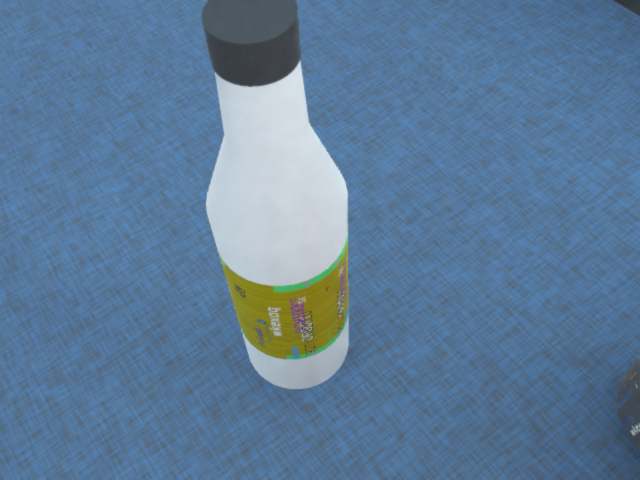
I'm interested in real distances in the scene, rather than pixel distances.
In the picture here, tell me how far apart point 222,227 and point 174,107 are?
0.27 m

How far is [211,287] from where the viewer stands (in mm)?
423

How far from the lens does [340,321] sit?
34.6cm

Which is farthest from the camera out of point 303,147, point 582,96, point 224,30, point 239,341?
point 582,96

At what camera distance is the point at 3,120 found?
514 millimetres

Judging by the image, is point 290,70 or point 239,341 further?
point 239,341

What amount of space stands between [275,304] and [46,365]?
0.18m

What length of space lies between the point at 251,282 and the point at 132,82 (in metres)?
0.30

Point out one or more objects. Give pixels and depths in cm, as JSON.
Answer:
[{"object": "bottle", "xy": [276, 198], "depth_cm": 25.4}]

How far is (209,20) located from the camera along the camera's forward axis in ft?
0.68

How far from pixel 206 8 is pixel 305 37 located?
0.36 metres

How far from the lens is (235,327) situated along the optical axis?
407mm

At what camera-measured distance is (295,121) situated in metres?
0.24

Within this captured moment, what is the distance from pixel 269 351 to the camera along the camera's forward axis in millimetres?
347

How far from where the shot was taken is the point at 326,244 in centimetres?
27.7

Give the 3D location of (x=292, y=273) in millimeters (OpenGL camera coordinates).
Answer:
(-11, -14, -282)

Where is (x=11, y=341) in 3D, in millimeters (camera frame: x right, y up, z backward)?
(-186, -61, -407)

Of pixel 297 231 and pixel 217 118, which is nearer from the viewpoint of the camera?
pixel 297 231
